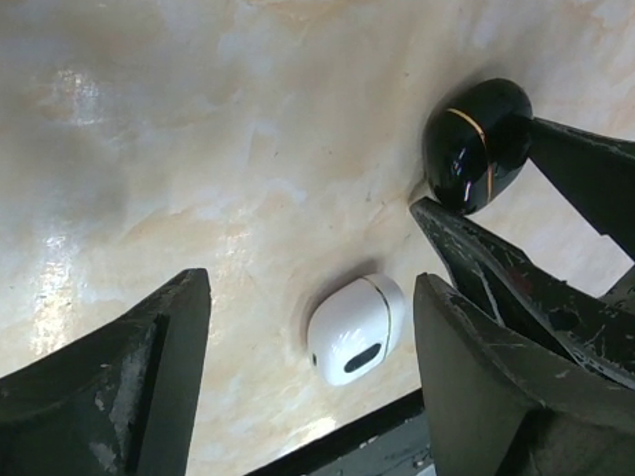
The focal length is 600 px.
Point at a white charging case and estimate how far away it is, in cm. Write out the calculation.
Position in the image: (356, 321)
Edges: (311, 359), (404, 297)
Size in pixels = sqrt((404 - 311)^2 + (359 - 297)^2) = 112 px
True size: about 4.6 cm
Depth = focal length * true size / size in pixels = 600 * 4.6 / 112 = 24.6 cm
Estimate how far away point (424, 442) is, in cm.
48.9
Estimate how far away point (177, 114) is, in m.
0.147
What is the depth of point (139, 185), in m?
0.153
